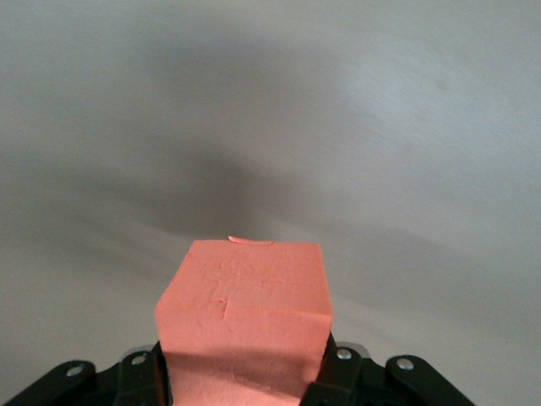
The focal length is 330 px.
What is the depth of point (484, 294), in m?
0.27
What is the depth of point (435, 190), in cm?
24.4
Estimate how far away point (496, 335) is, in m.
0.28
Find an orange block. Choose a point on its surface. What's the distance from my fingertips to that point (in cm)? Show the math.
Where the fingertips would meet: at (251, 323), depth ≈ 16.4 cm
Orange block: at (243, 312), depth ≈ 11.1 cm
Forward = object depth - fingertip depth = 11.1 - 16.4 = -5.3 cm
Right of the fingertips ≈ 0.1 cm
Down from the fingertips ≈ -2.3 cm
Distance = √(forward² + right² + down²) = √((-5.3)² + 0.1² + (-2.3)²) = 5.8 cm
